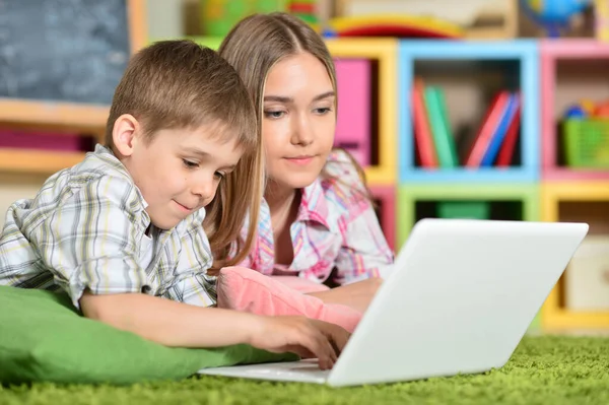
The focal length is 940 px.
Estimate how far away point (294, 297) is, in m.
1.28
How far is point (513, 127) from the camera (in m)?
2.75
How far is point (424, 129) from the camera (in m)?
2.76
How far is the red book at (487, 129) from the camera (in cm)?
274.2
